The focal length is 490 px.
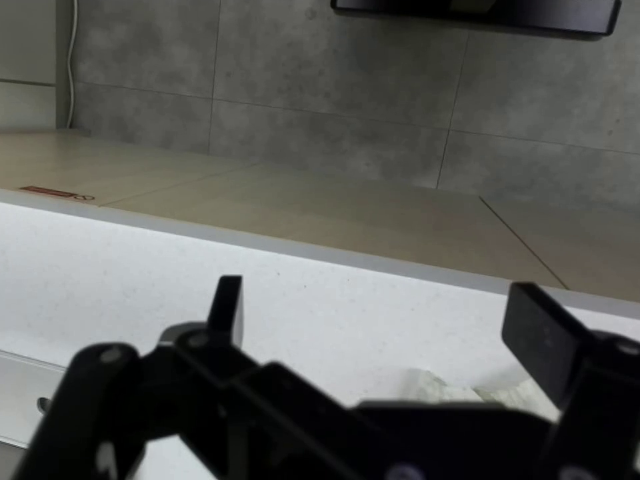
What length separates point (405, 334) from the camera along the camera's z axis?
15.76 inches

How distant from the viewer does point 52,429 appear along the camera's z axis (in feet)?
0.27

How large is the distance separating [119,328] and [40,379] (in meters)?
0.10

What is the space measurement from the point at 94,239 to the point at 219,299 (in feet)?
1.09

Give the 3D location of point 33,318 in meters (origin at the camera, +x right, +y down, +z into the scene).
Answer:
(-0.273, 0.075, 0.447)

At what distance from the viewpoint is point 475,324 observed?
38.8 centimetres

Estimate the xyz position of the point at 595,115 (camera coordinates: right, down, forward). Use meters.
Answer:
(0.629, -0.285, 1.172)

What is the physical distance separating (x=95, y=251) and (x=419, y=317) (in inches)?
11.22

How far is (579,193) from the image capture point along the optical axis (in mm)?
1213

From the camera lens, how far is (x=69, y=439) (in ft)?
0.26

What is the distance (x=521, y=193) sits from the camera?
4.044 feet

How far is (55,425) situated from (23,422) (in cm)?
48.7

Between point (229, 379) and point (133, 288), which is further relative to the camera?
point (133, 288)

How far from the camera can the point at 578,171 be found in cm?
120.3

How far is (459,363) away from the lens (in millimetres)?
398

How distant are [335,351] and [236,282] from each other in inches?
11.05

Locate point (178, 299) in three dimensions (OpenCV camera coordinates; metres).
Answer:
(-0.125, 0.053, 0.422)

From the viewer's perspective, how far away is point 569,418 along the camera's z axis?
0.09m

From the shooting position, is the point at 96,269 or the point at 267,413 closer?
the point at 267,413

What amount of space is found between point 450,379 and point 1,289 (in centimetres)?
41.5
